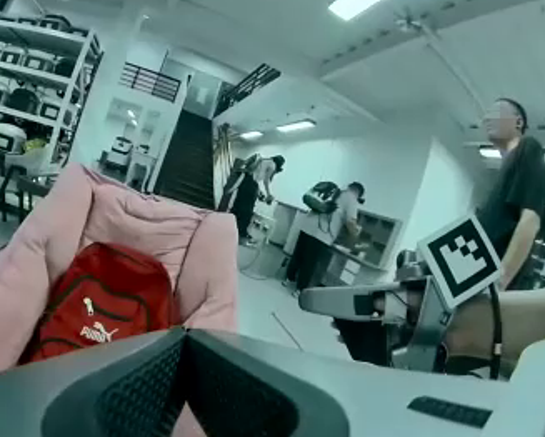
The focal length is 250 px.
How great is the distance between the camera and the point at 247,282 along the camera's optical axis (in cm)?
309.1

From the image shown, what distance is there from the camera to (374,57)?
7.925ft

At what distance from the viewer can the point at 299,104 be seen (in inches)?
184.41

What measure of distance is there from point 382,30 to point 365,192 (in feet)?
6.971

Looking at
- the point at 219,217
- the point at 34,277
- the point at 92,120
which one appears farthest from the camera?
the point at 92,120

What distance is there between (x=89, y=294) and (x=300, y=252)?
3106 mm

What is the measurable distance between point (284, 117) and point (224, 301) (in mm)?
5055

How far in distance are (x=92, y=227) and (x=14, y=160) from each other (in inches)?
68.21

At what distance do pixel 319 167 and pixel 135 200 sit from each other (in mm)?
4300

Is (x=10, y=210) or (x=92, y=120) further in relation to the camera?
(x=92, y=120)

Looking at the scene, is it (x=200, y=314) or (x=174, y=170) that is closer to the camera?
(x=200, y=314)

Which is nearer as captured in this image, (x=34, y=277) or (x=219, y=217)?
(x=34, y=277)

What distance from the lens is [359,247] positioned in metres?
3.520

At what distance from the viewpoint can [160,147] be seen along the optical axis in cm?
439.8

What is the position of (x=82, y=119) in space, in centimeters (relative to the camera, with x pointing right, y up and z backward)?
(-192.2, 108.0, -201.9)

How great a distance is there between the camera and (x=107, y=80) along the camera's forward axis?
2.074 m

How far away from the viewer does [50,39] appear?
1.438 meters

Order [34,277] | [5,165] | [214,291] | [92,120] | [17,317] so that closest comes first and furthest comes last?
[17,317] → [34,277] → [214,291] → [5,165] → [92,120]

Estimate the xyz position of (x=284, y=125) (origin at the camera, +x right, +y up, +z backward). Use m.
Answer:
(0.294, 1.857, -5.088)

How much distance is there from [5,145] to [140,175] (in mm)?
3161

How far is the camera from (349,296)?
0.828ft

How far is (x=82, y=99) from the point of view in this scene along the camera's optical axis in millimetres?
2014

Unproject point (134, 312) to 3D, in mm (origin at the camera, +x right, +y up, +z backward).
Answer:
(-347, -258, -571)
